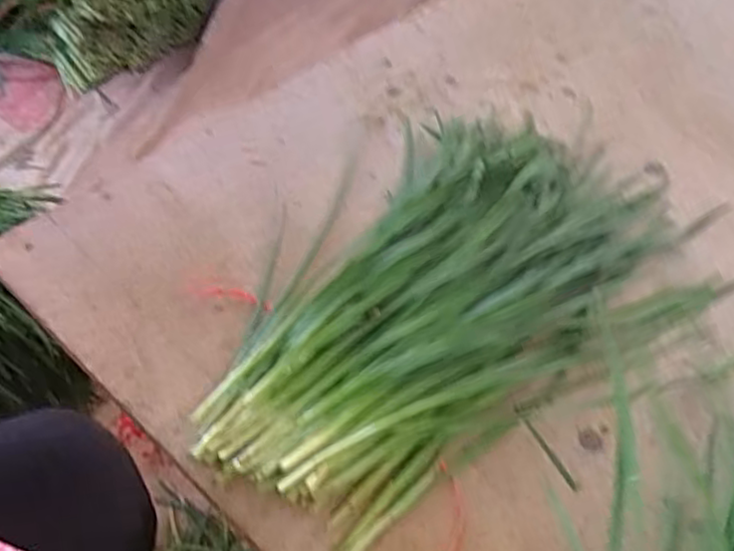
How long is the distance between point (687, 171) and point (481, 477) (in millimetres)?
403

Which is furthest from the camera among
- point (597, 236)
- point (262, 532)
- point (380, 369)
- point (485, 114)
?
point (485, 114)

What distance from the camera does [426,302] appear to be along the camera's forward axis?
1.764 ft

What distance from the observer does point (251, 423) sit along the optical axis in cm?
46.6

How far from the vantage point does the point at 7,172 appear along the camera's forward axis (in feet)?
3.54

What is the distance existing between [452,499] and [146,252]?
0.29 metres

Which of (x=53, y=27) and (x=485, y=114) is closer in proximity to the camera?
(x=485, y=114)

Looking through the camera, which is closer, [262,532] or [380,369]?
[262,532]

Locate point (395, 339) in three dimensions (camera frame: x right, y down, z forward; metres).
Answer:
(0.019, 0.045, 0.512)

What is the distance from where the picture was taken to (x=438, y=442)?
19.40 inches

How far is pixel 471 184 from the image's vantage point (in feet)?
2.08

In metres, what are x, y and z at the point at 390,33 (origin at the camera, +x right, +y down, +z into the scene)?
(0.023, -0.257, 0.797)

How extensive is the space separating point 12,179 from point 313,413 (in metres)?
0.83

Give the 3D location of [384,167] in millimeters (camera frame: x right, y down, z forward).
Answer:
(14, -97, 671)

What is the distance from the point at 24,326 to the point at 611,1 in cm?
76.3

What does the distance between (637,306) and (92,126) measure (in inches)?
35.55

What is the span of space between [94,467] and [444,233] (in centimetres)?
32.4

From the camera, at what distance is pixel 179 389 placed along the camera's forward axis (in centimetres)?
49.0

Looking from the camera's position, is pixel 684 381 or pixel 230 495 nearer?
pixel 230 495

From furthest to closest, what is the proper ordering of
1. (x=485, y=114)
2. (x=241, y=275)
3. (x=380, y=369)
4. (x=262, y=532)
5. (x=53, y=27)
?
(x=53, y=27) > (x=485, y=114) > (x=241, y=275) > (x=380, y=369) > (x=262, y=532)

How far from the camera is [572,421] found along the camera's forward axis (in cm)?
53.8

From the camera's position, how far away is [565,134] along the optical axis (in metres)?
0.74

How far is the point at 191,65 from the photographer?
126.9cm
